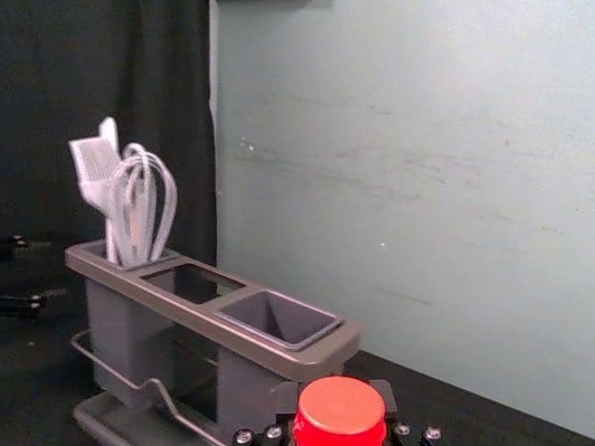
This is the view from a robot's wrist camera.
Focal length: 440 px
how far away is pixel (x=1, y=174) from the camera in this shot
Report lengths in cm. Roughly is fine. Number only.
Answer:
78
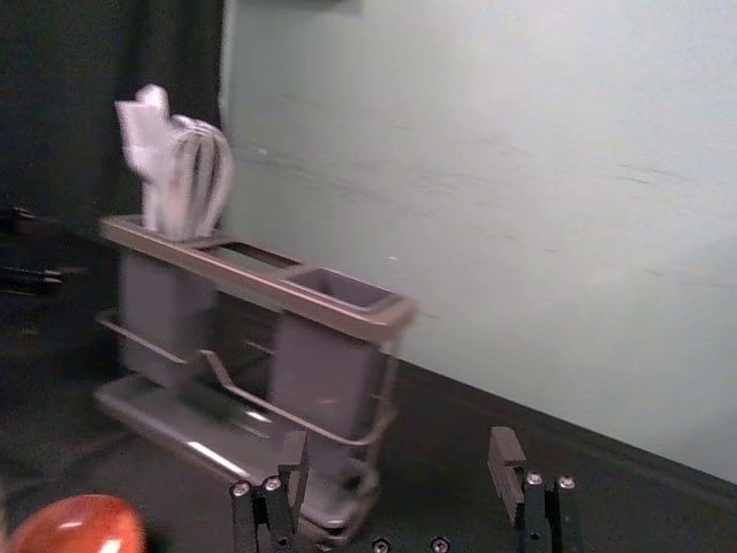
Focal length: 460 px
how far away is pixel (x=187, y=175) from the camera in this shot
Report lengths in cm. Roughly is fine. Number only.
Answer:
33
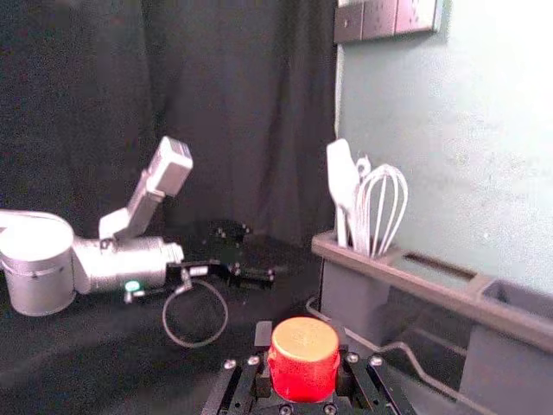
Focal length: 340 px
how far away is pixel (x=121, y=151) from the camera in this shot
Report lengths in cm. Roughly is fine. Number only.
Answer:
74
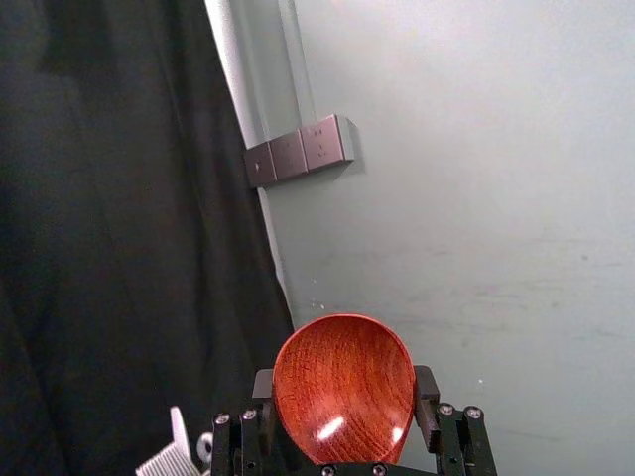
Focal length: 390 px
how far away is pixel (x=407, y=245) from the camera in this shot
Report lengths in cm. Roughly is fine. Number only.
Answer:
72
